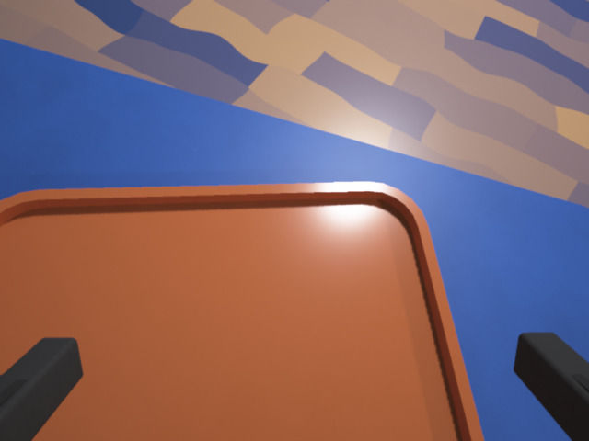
So how far away from us is the spot at [216, 206] in this picture, in cm? Format: JSON
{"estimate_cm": 25.1}

So how far away from us is the spot at [264, 423] in this picture, in cm? Format: JSON
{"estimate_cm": 20.2}

So how far away from us is the tray near [236, 313] in this picture, in cm? Format: JSON
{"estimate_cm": 22.4}

So how far away from us is the spot at [527, 92] in this picture, in cm? Format: JSON
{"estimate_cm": 33.5}

So how far away from us is the spot at [169, 197] in this picture, in cm? Format: JSON
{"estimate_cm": 24.1}

So how far away from us is the spot at [471, 130] in this picture, in cm? Format: JSON
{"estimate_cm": 31.0}

